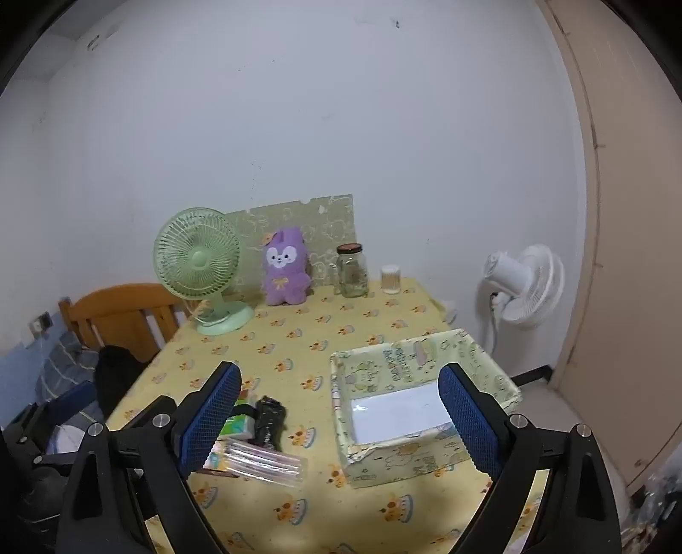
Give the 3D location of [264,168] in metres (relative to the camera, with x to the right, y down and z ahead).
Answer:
(-0.226, -0.377, 0.707)

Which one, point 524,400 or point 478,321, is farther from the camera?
point 524,400

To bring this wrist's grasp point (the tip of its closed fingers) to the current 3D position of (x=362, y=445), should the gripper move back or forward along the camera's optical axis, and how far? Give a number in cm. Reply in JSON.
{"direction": "forward", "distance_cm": 8.1}

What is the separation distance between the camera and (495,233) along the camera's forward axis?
2.632ft

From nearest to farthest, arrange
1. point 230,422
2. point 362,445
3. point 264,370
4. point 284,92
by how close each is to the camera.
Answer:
point 362,445 → point 230,422 → point 264,370 → point 284,92

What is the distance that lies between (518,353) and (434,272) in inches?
26.60

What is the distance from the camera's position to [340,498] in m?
0.230

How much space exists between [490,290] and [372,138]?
0.687m

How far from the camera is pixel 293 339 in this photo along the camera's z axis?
57.4 cm

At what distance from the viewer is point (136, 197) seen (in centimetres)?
68.9

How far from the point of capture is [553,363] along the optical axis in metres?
1.076

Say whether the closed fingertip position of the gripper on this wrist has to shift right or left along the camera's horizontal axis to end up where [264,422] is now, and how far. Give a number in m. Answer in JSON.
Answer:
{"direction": "left", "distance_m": 0.101}

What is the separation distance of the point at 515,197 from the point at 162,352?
122.5 cm

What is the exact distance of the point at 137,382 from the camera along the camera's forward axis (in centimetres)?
44.1

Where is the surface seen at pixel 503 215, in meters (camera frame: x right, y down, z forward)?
(0.585, -0.280, 0.778)

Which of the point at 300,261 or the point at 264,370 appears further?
the point at 300,261

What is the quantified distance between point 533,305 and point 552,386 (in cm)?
90.5

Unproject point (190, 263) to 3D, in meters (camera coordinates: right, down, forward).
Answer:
(-0.326, -0.067, 0.509)

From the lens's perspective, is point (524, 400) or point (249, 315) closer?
point (249, 315)

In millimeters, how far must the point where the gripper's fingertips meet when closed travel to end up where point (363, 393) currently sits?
263

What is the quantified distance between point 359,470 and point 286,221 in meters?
0.709

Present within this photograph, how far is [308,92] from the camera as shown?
61.8 centimetres

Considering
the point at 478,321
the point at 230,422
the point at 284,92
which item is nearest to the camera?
the point at 230,422

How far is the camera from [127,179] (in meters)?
0.658

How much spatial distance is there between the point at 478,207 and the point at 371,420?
30.28 inches

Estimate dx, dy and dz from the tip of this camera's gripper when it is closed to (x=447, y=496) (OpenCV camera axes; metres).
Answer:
(0.118, 0.187, 0.077)

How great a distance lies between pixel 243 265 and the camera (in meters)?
0.819
